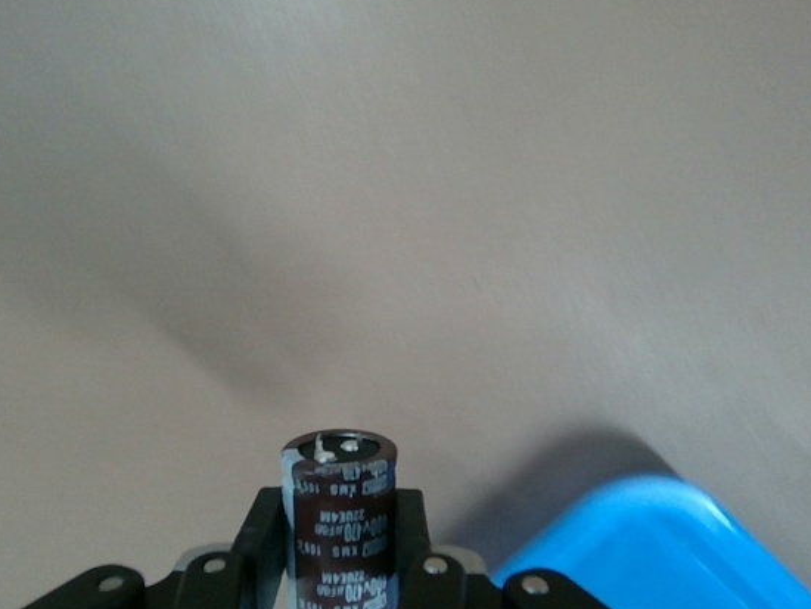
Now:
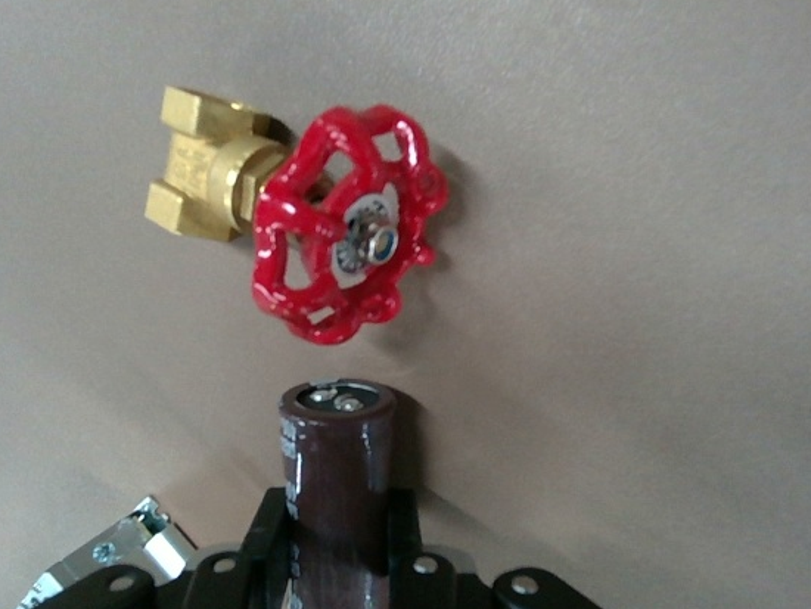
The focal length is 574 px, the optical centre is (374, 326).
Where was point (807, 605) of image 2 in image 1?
[1, 226]
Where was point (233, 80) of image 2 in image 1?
out of view
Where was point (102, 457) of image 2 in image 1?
out of view
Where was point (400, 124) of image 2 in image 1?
out of view
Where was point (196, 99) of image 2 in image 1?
out of view
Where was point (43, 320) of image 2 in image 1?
out of view
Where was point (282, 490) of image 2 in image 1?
on the gripper
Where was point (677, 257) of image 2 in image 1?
out of view
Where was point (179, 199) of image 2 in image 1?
out of view
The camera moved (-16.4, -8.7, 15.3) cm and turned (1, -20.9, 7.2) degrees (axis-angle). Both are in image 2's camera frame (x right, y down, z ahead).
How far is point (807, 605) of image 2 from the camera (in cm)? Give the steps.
Same point in image 1: (1, 226)
Lens distortion: small
With the camera's turn undone = (1, 226) rotated by (-1, 20.9, -7.2) degrees = (244, 279)
Disparity in x = 244 - 807 = -563 px
Pixels from centre = 244 - 374 = -130 px
Depth = (focal length * move right - pixels from centre * move ahead) / disparity = (574 * (-16.4) - (-130) * 15.3) / (-563) = (-9413.6 - (-1989)) / (-563) = -7424.6 / (-563) = 13.2 cm
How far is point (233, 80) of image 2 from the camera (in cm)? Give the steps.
Same point in image 1: out of view, so can't triangulate
Estimated depth: about 15.3 cm
